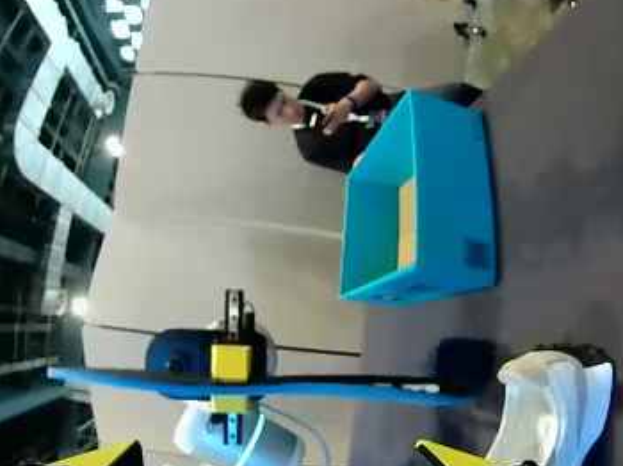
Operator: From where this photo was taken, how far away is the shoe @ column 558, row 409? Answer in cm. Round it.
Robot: 25 cm
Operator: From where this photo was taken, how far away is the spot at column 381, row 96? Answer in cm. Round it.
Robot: 164 cm
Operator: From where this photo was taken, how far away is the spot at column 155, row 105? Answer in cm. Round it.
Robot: 187 cm
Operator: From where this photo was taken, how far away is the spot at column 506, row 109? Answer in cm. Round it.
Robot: 52 cm
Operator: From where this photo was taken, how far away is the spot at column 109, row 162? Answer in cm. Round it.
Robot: 553 cm
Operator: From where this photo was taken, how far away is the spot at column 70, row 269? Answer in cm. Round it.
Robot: 540 cm
